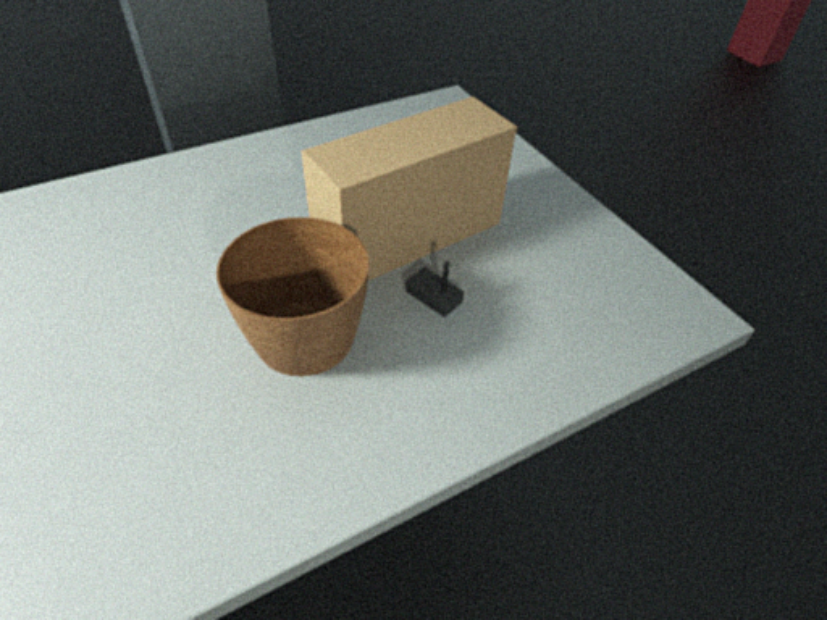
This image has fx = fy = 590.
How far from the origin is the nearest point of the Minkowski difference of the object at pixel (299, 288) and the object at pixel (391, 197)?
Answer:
1.2 centimeters
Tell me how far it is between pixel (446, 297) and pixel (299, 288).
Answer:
17.5 centimeters
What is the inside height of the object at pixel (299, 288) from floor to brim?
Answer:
11.2 centimeters
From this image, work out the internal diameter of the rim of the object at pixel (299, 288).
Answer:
14.7 centimeters
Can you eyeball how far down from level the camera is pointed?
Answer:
47 degrees
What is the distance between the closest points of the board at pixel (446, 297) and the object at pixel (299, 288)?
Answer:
7.5 centimeters
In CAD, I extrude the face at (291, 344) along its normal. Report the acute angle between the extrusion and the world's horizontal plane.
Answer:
9 degrees
